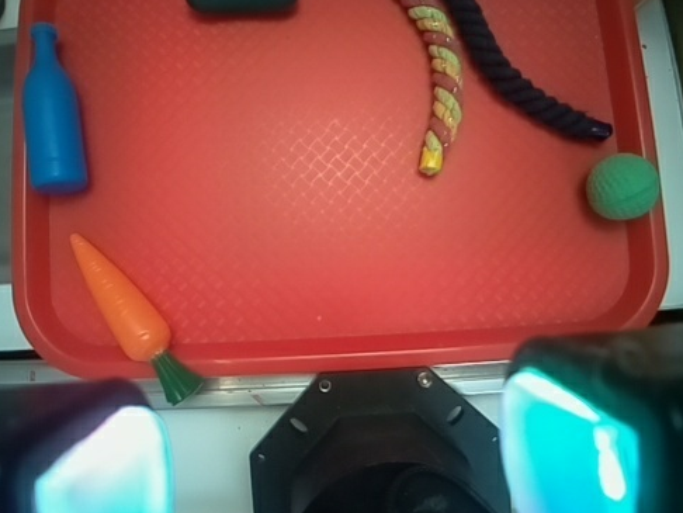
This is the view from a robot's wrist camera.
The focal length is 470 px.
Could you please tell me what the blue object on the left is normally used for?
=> Holding liquids
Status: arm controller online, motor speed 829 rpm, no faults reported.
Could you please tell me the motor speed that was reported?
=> 829 rpm
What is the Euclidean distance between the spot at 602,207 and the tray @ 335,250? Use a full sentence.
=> Measured point to point, the spot at 602,207 and the tray @ 335,250 are 169 mm apart.
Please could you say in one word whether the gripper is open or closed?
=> Open
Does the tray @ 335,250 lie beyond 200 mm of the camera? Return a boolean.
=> true
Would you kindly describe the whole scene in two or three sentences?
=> A red tray with a textured surface holds a blue bottle, an orange carrot with a green top, a green ball, and two twisted rope-like objects, one dark and one with yellow and reddish strands. Part of a dark green object is visible at the top edge. Parts of the gripper appear along the bottom of the view, with bright glare on both sides.
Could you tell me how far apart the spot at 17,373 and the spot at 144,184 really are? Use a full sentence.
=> From the spot at 17,373 to the spot at 144,184 it is 149 mm.
